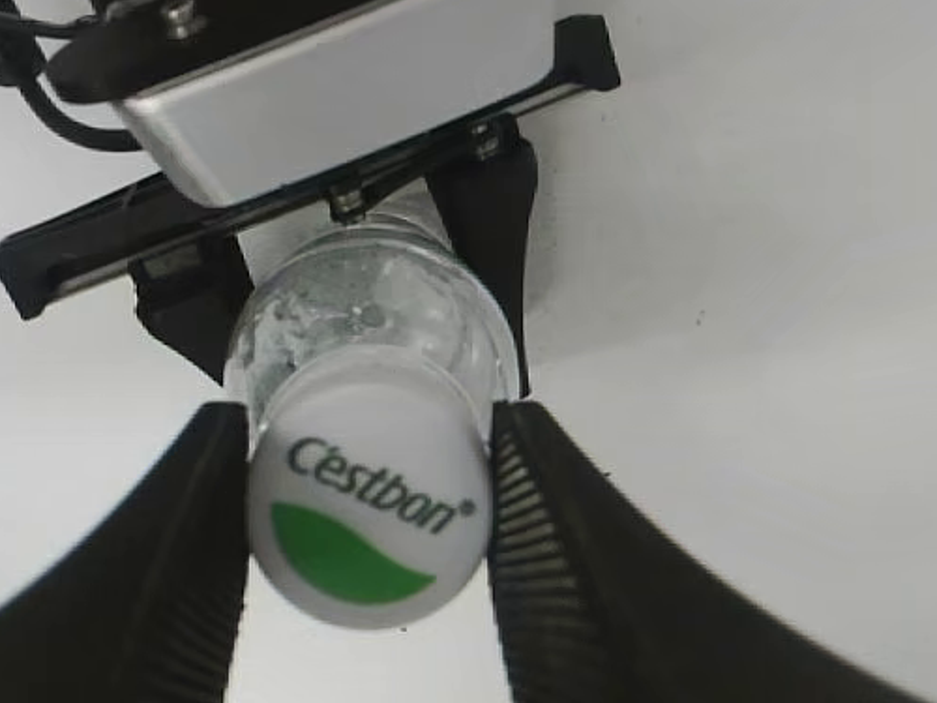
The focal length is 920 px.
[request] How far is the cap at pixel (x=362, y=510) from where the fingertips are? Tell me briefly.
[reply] That's about 0.015 m.
